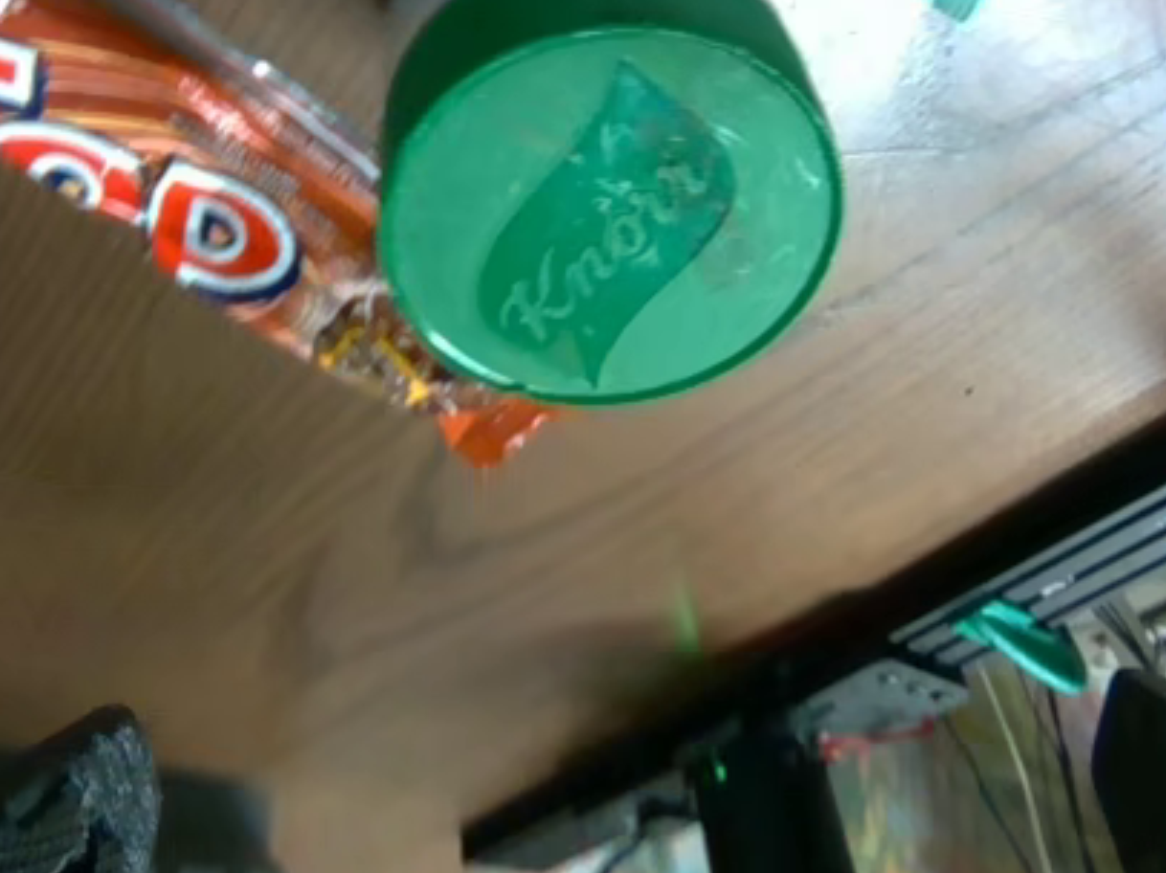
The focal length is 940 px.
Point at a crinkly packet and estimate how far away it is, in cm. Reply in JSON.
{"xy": [21, 47], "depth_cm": 15.8}
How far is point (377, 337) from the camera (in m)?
0.208
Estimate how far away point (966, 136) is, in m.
0.222
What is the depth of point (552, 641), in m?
0.383
